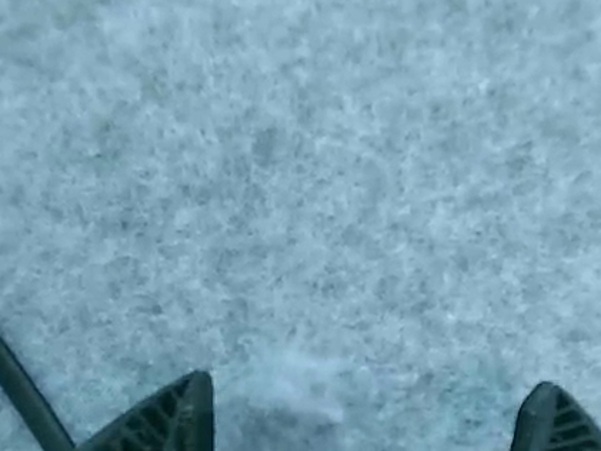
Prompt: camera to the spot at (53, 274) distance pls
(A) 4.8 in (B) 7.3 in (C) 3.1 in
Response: A

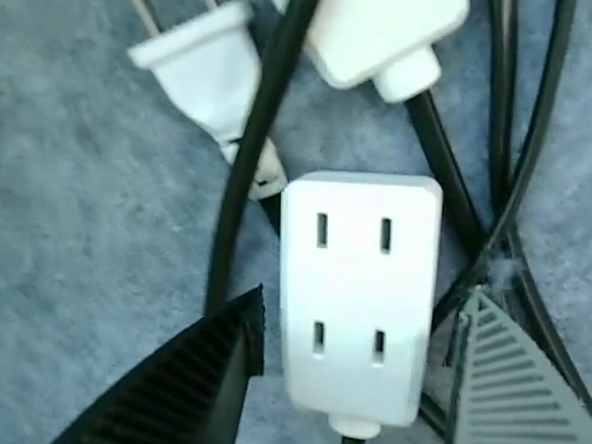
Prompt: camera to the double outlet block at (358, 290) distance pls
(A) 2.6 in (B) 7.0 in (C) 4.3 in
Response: C

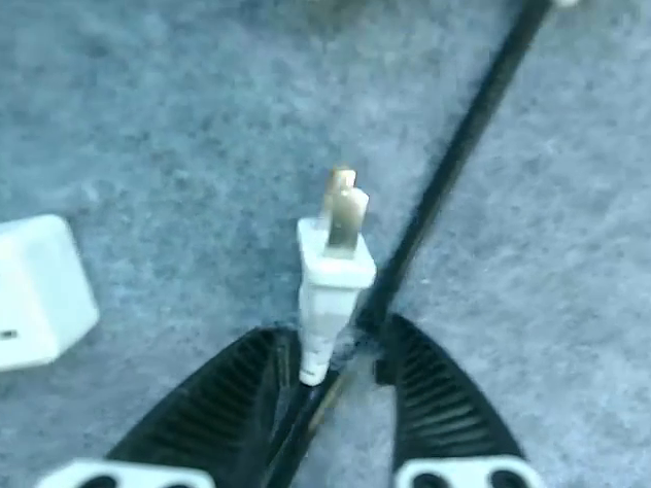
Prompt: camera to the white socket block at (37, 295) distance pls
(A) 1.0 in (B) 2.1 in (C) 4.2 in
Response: C

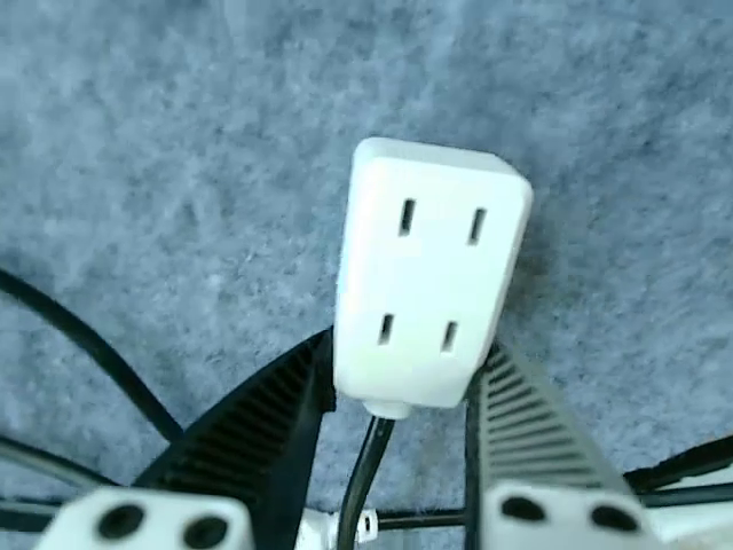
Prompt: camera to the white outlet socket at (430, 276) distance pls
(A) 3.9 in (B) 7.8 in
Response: A

